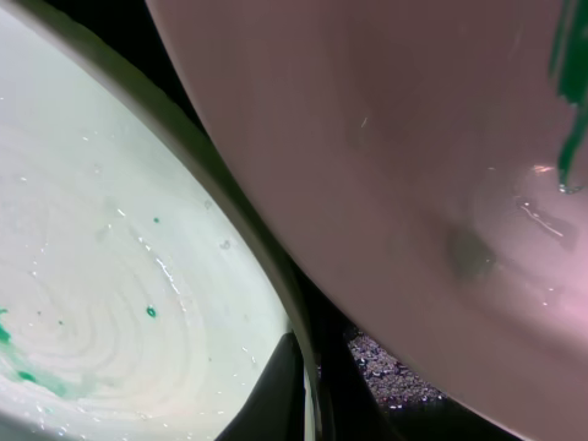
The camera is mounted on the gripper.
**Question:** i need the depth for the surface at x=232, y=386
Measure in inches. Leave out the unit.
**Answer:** 4.4

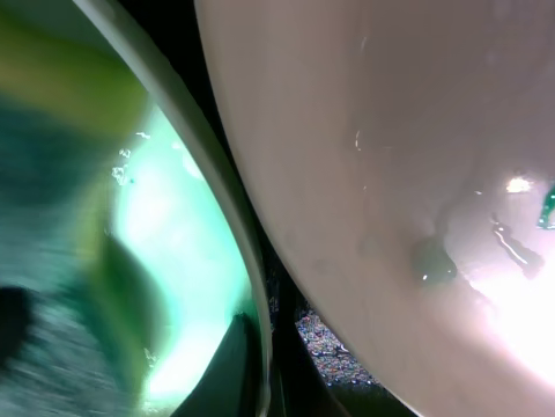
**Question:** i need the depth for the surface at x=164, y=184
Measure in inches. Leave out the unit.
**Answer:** 3.0

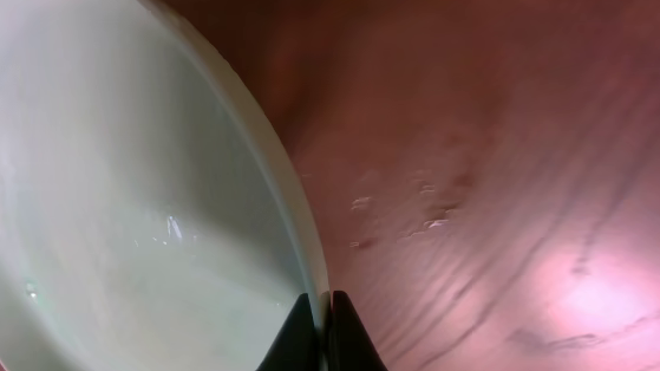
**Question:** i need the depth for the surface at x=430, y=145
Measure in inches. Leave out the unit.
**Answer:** 7.7

